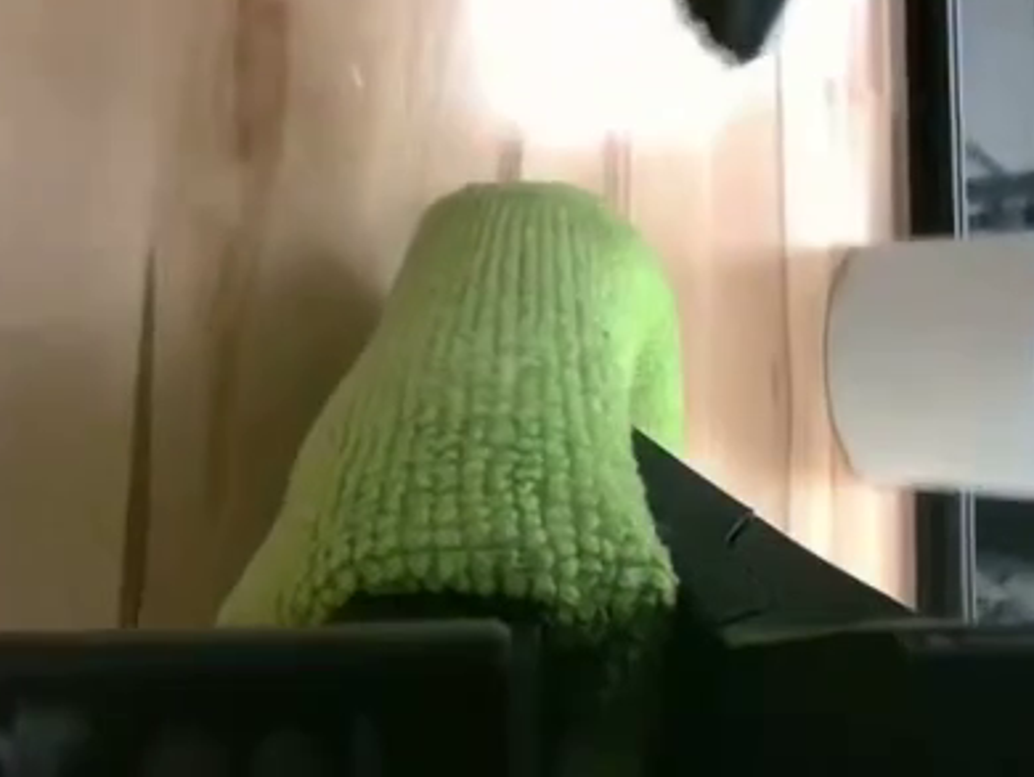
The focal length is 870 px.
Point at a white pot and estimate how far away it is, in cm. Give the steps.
Pixel: (942, 300)
Edges: (961, 239), (961, 489)
Apparent size = 489 - 239 = 250 px
True size ~ 9.2 cm
Depth = focal length * true size / apparent size = 870 * 9.2 / 250 = 32.0 cm
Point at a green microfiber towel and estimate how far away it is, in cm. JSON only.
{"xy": [465, 494], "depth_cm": 7.3}
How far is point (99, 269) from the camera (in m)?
0.132
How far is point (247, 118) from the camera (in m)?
0.152
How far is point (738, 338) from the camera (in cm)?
27.9
